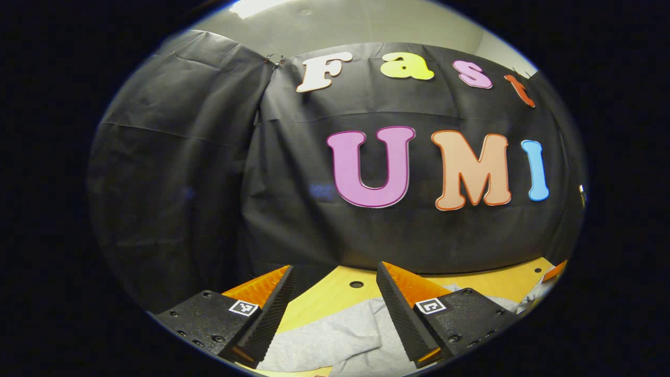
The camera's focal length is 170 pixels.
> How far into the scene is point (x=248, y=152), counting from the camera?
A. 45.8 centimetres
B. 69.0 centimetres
B
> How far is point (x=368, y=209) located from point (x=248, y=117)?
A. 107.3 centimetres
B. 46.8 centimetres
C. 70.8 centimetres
C
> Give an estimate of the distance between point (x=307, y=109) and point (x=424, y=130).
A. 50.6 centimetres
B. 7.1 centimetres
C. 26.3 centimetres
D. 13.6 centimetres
A
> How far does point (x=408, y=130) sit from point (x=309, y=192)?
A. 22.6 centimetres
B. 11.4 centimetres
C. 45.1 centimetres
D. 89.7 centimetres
C
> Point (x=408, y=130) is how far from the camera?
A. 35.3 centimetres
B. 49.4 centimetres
B
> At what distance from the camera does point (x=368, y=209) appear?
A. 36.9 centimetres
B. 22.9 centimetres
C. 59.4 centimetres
C
